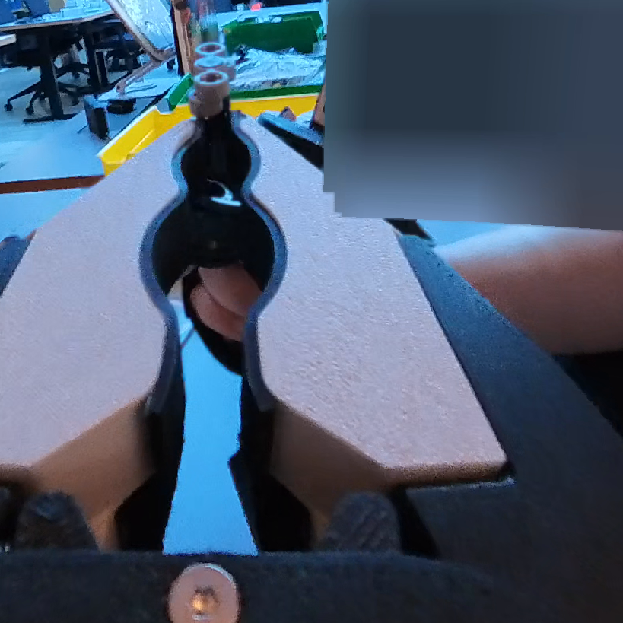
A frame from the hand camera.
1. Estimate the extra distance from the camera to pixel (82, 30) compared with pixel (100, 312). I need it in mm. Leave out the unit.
4203
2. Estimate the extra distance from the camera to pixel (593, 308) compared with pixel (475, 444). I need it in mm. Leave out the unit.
321
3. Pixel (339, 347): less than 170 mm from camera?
yes
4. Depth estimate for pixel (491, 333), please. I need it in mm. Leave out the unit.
86
